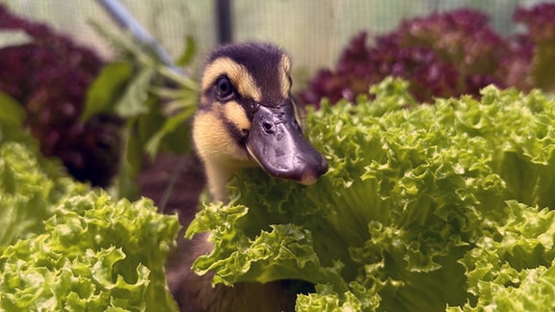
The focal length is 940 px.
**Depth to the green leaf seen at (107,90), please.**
around 0.545 meters

